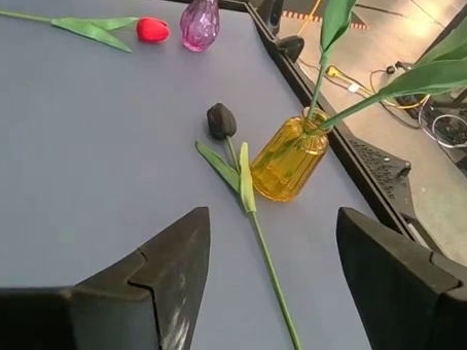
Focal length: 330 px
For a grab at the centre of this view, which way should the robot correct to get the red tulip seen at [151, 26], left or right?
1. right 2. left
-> 2. left
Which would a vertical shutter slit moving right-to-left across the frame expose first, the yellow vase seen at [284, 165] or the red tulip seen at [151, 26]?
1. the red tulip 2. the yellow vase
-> 2. the yellow vase
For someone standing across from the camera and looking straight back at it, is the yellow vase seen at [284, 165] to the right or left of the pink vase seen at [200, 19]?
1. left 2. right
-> 1. left
